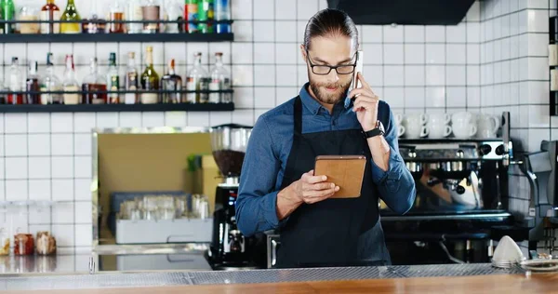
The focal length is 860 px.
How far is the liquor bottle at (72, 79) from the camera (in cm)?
438.7
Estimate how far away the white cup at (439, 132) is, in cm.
438.3
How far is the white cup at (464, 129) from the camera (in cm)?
436.3
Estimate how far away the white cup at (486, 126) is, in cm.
438.7
